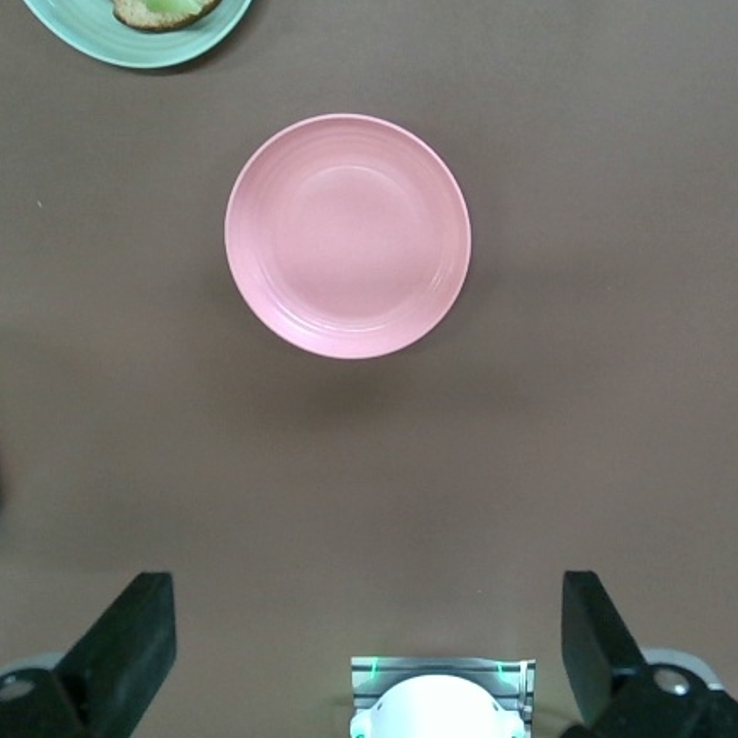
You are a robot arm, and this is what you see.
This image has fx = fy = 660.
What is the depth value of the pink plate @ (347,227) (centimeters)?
55.1 cm

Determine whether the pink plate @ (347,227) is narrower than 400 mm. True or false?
true

